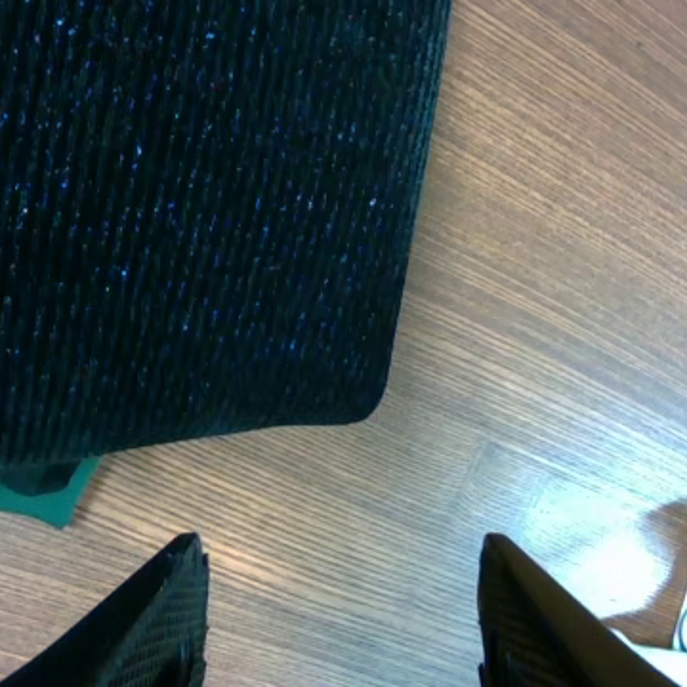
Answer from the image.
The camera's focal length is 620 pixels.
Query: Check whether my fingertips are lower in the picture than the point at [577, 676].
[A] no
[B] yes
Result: A
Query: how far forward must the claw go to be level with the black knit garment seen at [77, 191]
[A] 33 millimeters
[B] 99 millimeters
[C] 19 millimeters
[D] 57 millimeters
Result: A
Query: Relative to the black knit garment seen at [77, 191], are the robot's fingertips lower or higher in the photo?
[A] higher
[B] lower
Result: B
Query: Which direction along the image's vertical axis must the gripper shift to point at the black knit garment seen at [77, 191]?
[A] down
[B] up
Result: B
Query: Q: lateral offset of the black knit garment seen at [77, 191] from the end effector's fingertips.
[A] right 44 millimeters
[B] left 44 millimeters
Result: B
